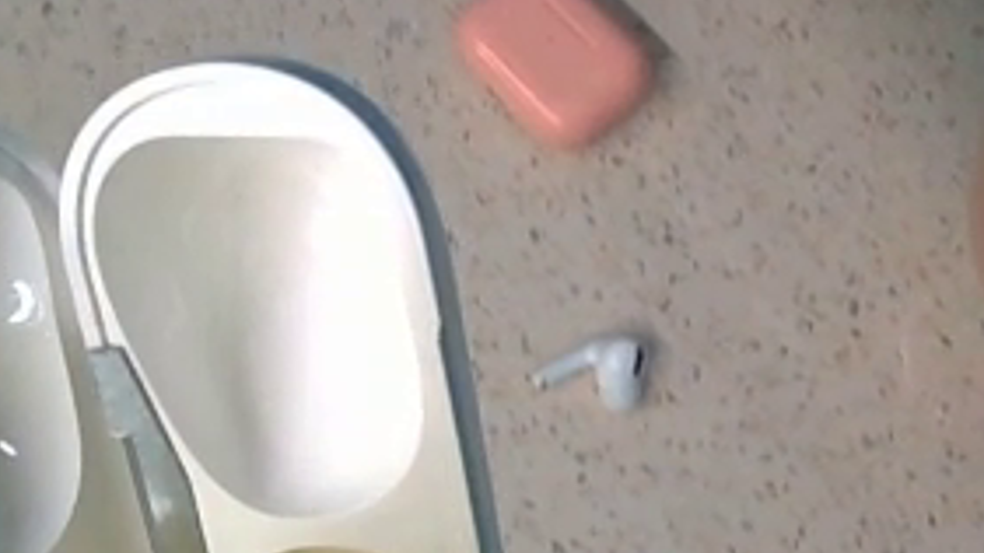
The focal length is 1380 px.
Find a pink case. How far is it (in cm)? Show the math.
Location: (562, 61)
Endpoints: (505, 101), (599, 7)
Apparent span = √((599 - 505)² + (101 - 7)²) = 133 px
Physical span ≈ 4.1 cm
Depth = focal length · physical span / apparent span = 1380 · 4.1 / 133 = 42.5 cm
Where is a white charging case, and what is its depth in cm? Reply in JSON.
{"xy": [26, 498], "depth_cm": 8.7}
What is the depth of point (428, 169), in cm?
43.0
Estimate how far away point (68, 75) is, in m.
0.44
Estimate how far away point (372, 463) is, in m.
0.08
